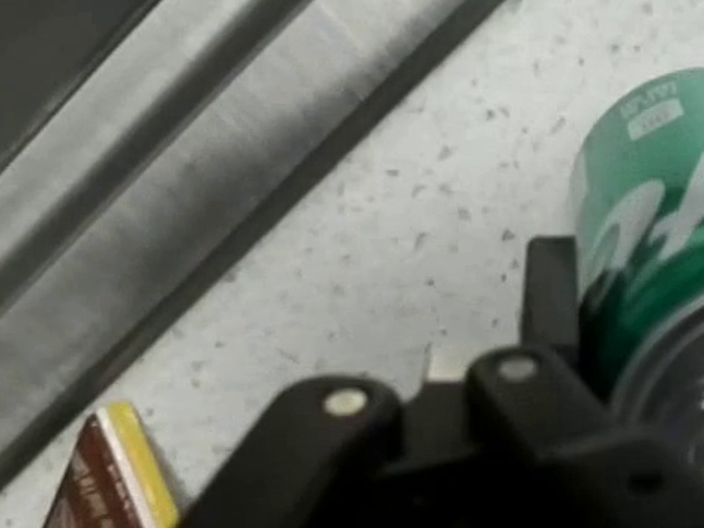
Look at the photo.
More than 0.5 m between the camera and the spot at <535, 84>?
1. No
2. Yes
1. No
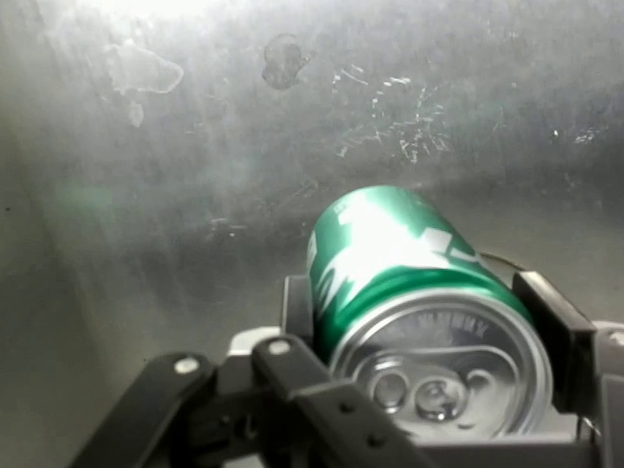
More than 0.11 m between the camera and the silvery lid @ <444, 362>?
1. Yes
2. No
1. Yes
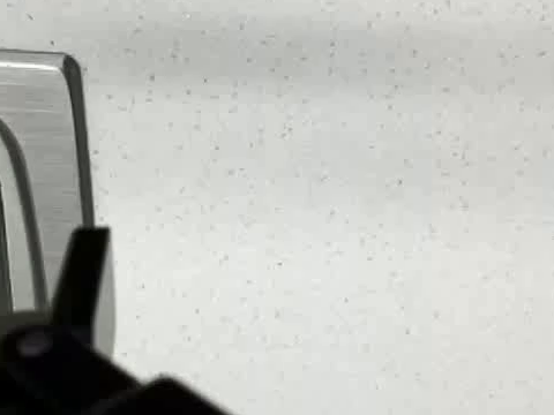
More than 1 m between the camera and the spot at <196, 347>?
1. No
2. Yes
1. No
